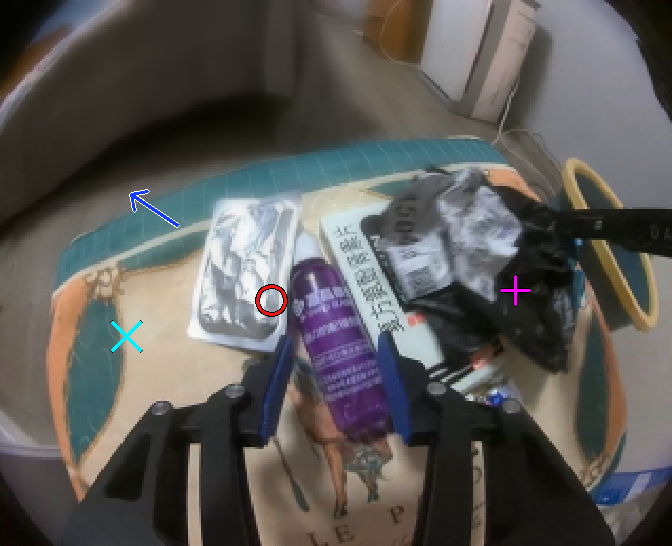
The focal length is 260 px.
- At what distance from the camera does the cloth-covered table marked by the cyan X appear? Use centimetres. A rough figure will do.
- approximately 13 cm
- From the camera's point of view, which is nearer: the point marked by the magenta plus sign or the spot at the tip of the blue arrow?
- the point marked by the magenta plus sign
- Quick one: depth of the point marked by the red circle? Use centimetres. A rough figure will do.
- approximately 13 cm
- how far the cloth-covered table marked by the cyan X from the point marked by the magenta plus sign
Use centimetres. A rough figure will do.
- approximately 24 cm
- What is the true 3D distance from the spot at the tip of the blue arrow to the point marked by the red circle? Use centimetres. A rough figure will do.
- approximately 64 cm
